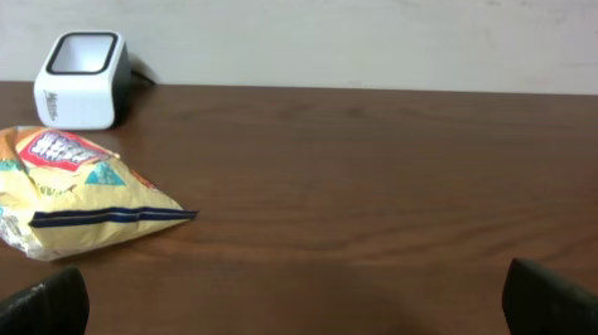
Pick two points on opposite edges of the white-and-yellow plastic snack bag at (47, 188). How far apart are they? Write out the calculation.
True size ~ 9.7 cm
Edges: (8, 242), (83, 139)
Size in pixels = sqrt((83 - 8)**2 + (242 - 139)**2) = 127 px
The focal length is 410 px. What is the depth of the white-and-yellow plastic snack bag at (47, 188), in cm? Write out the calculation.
Distance = focal length * true size / size in pixels = 410 * 9.7 / 127 = 31.3 cm
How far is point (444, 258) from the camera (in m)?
0.326
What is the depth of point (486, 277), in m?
0.311
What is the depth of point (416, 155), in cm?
45.9
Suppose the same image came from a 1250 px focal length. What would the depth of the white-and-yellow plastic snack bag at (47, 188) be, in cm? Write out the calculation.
Distance = focal length * true size / size in pixels = 1250 * 9.7 / 127 = 95.5 cm
